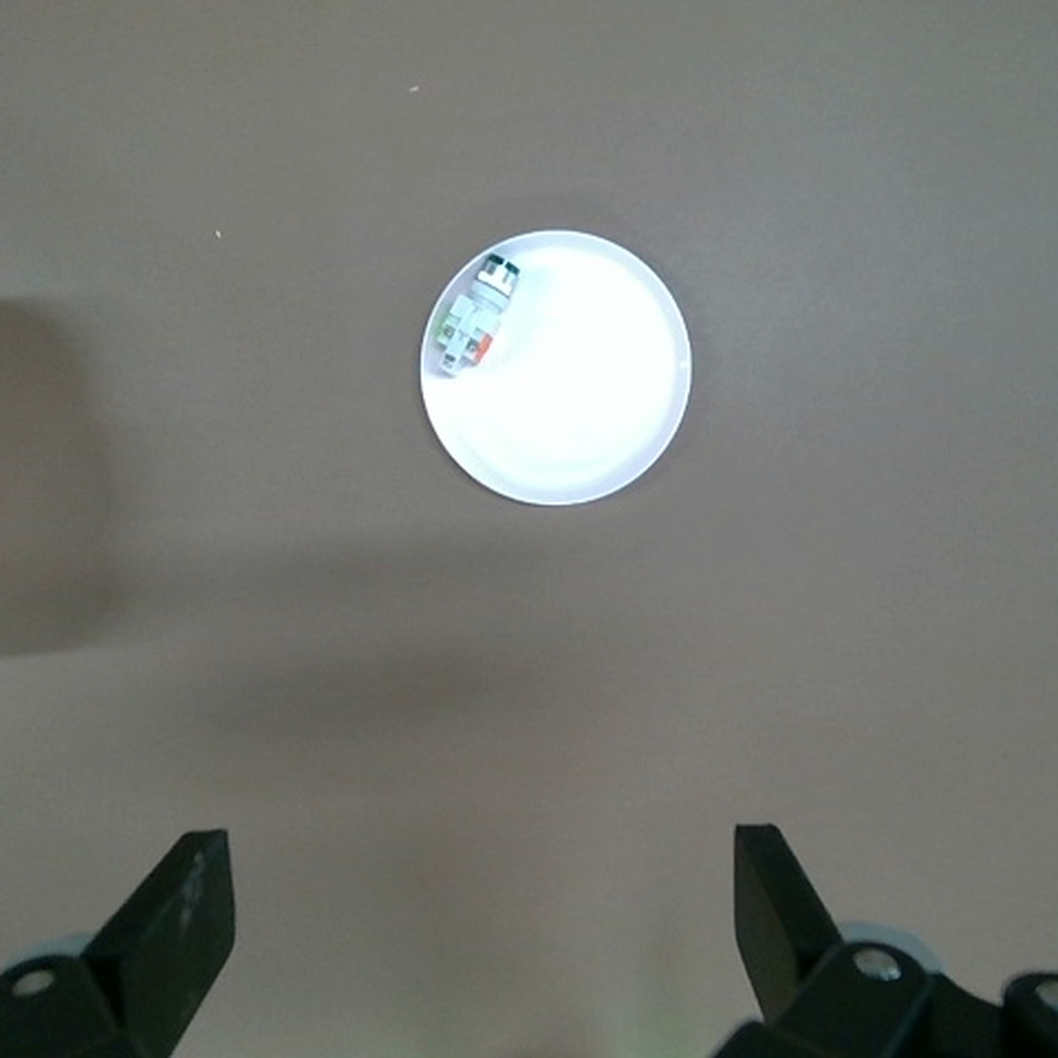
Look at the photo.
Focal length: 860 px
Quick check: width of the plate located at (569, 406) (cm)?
The plate located at (569, 406) is roughly 18.4 cm across.
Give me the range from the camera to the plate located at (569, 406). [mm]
Looking through the camera, the plate located at (569, 406) is about 598 mm away.
